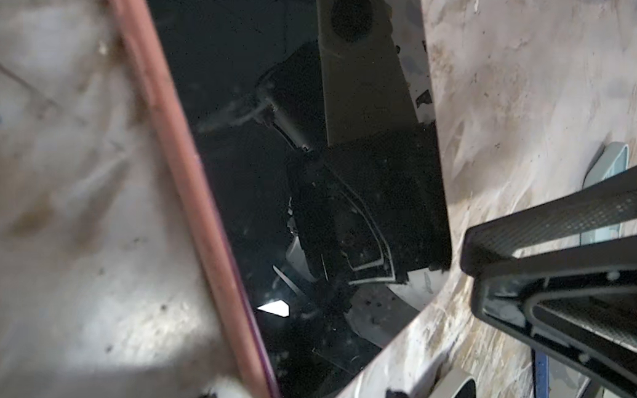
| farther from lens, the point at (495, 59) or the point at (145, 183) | The point at (495, 59). |
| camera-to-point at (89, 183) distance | 7.1cm. |
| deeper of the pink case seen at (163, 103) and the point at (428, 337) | The point at (428, 337). |
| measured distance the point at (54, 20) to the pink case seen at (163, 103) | 2.0cm. |
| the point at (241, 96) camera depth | 7.7cm. |
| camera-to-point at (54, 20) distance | 6.3cm. |
